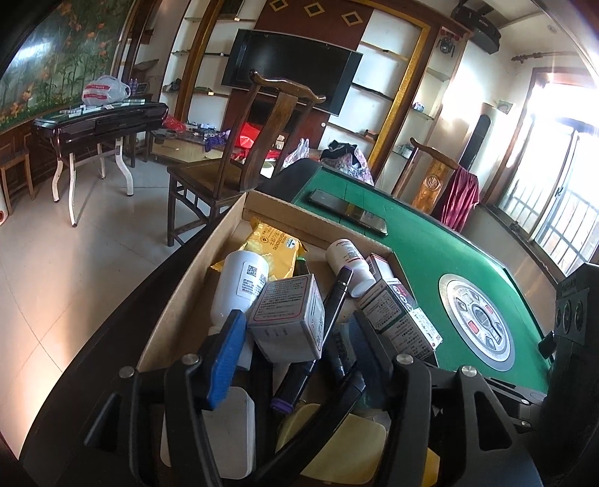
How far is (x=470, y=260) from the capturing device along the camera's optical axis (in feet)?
1.637

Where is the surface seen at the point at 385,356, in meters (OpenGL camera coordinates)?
(0.034, -0.039, -0.078)

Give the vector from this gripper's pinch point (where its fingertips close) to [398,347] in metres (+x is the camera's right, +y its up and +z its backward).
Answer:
(0.078, -0.038, -0.026)

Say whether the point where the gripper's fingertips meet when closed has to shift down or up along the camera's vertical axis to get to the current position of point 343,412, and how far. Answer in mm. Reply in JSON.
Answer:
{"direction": "down", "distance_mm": 52}

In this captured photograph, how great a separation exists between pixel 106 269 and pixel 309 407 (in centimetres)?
128.8

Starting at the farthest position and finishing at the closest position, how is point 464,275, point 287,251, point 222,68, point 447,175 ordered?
1. point 222,68
2. point 447,175
3. point 464,275
4. point 287,251

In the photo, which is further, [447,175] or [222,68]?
[222,68]

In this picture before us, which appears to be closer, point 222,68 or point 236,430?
point 236,430

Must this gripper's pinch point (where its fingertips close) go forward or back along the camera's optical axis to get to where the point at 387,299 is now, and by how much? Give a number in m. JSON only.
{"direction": "forward", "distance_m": 0.038}

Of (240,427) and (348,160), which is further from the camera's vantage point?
(348,160)

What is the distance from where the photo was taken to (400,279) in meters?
0.241

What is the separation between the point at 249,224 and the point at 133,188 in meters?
1.756

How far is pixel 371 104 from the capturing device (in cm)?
173.9

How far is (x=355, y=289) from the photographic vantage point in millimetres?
212

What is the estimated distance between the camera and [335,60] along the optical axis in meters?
1.468

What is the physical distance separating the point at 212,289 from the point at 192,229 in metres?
1.310

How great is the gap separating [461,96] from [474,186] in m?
1.146

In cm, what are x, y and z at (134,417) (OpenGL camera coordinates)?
(-5.0, -5.0, -4.3)

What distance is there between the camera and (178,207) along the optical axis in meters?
1.427

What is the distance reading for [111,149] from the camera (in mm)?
1131

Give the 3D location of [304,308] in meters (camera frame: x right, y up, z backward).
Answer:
(0.004, -0.028, -0.116)

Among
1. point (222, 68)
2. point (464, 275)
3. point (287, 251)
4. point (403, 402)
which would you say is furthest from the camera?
point (222, 68)

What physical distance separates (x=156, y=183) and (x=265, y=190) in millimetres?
1810

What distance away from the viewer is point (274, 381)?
0.410 ft

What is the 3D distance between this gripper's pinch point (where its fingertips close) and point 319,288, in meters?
0.093

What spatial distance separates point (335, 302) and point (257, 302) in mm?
65

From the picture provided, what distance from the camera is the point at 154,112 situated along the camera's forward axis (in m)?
1.064
